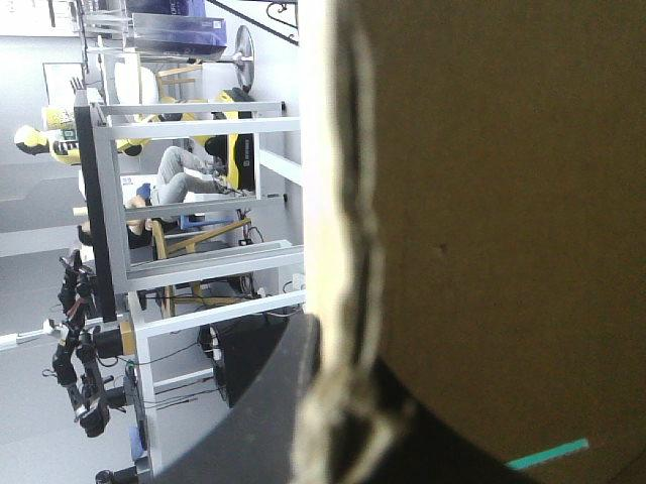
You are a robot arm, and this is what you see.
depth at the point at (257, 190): 4.12 metres
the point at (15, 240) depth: 5.14 metres
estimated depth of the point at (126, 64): 4.40 metres
